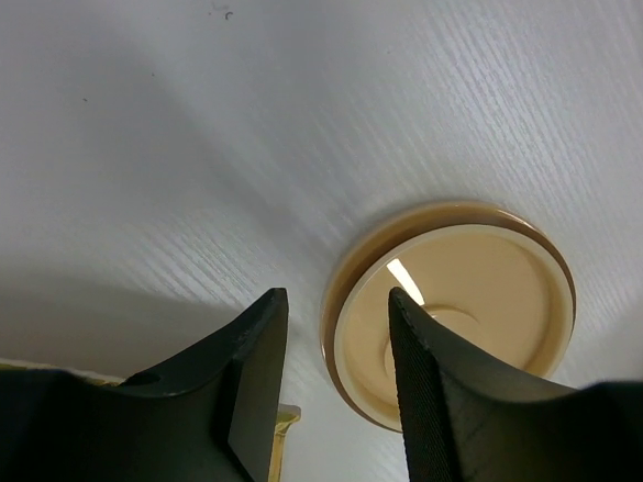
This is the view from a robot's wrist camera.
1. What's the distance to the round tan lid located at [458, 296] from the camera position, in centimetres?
The depth of the round tan lid located at [458, 296] is 17.7 centimetres.
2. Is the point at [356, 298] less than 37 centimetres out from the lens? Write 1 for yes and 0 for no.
1
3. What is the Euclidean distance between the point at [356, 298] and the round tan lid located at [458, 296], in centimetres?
The estimated distance from the round tan lid located at [458, 296] to the point at [356, 298] is 4.4 centimetres.
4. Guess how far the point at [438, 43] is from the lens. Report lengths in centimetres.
The point at [438, 43] is at a depth of 15.0 centimetres.
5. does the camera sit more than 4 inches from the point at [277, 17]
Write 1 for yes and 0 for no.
1
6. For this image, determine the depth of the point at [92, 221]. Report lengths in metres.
Seen from the camera, the point at [92, 221] lies at a depth of 0.165 metres.
